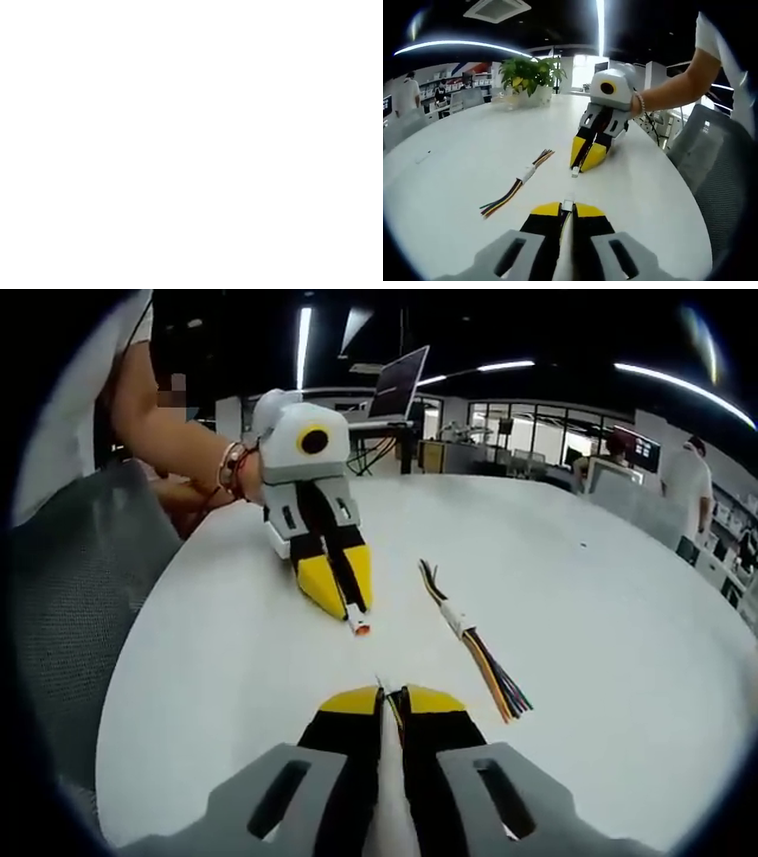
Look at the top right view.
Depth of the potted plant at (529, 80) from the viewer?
Somewhere near 527 mm.

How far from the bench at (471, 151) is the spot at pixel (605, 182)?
Roughly 260 mm in a straight line.

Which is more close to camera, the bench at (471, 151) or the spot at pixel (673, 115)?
It looks like the bench at (471, 151) is nearer.

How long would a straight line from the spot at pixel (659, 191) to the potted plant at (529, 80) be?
Approximately 641 mm.

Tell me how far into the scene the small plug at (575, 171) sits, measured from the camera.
Depth: 177 mm.

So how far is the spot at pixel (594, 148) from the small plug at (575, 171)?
Best guess: 44 mm.

